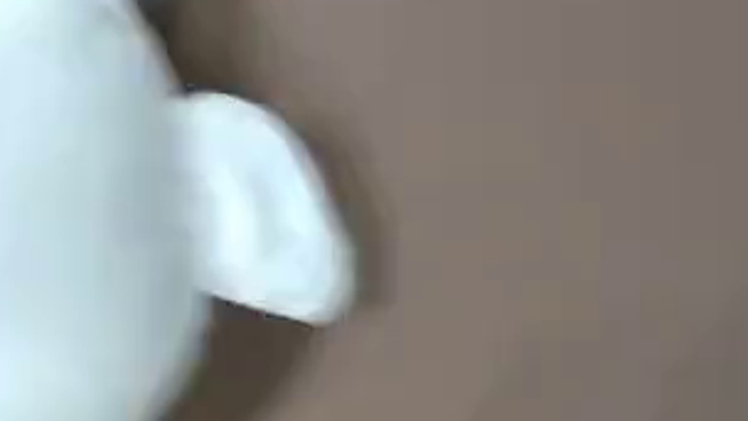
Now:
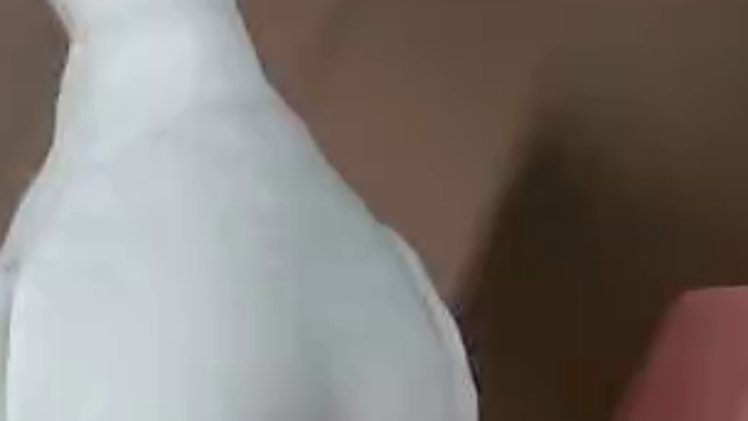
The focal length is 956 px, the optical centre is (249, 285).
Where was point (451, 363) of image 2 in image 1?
moved
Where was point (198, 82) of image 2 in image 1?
moved
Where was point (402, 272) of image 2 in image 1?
moved
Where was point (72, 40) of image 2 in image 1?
moved
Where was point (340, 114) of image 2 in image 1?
out of view
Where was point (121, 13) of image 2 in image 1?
moved
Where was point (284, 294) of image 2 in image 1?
moved
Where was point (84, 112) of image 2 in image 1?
moved
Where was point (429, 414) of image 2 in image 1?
moved
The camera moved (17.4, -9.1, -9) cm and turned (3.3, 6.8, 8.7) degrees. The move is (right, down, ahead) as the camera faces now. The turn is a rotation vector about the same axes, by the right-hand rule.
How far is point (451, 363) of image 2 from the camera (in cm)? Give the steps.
In image 1: it moved, so can't triangulate
Depth by eye ~ 15.7 cm
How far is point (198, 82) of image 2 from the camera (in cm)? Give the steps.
In image 1: it moved, so can't triangulate
Depth by eye ~ 15.3 cm
